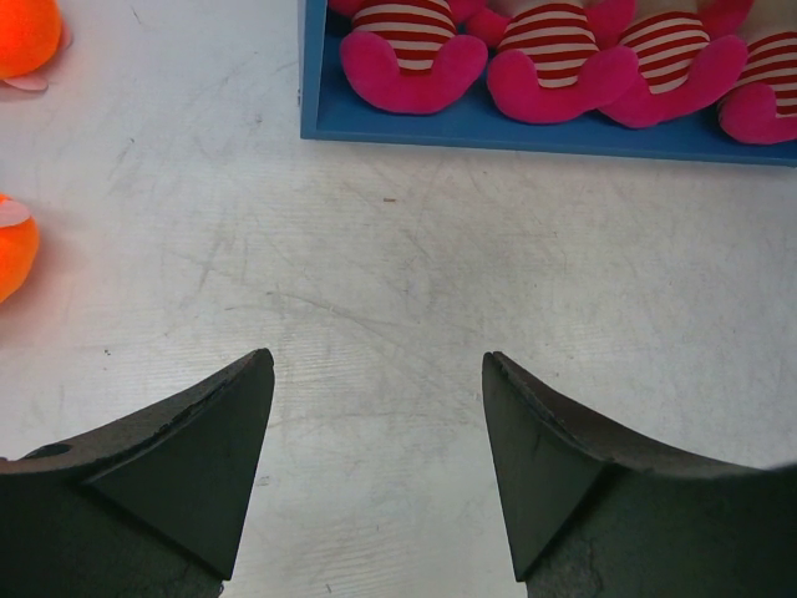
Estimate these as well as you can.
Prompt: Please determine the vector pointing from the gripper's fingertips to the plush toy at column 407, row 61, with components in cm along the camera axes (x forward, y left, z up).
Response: (20.8, -1.4, 19.5)

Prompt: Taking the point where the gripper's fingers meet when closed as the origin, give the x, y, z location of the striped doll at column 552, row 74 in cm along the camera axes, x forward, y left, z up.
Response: (23.2, -12.8, 19.8)

